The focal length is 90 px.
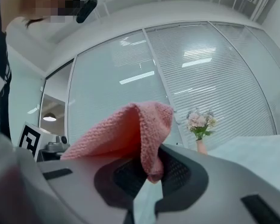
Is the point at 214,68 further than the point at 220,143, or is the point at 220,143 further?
the point at 214,68

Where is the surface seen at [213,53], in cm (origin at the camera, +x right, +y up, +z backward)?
(79.4, 63.1, -66.5)

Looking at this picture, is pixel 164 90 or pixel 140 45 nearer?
pixel 164 90

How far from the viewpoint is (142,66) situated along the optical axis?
82.4 cm

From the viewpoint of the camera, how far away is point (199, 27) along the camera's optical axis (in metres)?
0.779

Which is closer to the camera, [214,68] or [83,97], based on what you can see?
[214,68]

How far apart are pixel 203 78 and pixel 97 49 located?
137.7cm

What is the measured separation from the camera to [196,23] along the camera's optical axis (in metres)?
0.803

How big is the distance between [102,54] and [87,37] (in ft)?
2.583

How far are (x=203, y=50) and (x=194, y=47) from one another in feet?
0.343

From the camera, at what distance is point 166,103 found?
27.60 inches

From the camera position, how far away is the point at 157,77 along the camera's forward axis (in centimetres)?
76.4

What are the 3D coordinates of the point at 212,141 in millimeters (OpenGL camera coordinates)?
(537, -240, -549)

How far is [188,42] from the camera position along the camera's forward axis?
0.765 meters

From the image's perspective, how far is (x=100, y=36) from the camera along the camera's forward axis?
1113 mm

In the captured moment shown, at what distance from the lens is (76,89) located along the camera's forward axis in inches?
37.90

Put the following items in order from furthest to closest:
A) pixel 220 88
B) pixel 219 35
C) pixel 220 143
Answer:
pixel 219 35 > pixel 220 88 > pixel 220 143

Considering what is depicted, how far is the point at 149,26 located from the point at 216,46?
94.1 cm

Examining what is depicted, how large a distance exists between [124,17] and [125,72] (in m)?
1.352

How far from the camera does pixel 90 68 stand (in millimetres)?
989

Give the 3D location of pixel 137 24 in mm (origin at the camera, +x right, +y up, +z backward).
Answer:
(-93, 1301, -1000)

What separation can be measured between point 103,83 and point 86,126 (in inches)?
17.76

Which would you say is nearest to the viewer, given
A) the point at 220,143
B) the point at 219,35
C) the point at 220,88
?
the point at 220,143
